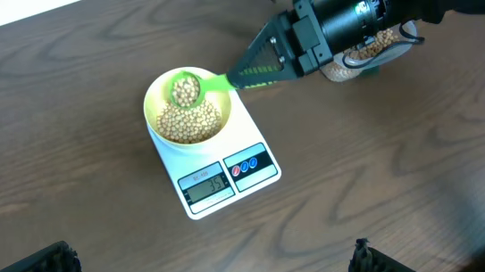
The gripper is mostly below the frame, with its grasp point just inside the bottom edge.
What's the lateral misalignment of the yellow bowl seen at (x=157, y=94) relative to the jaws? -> Left 8.3 cm.
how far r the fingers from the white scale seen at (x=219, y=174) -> 32.6 cm.
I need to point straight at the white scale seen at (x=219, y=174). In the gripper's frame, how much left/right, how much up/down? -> Right 0.4 cm and down 13.1 cm.
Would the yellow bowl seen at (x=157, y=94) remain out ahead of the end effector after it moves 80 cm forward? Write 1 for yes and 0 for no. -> 0
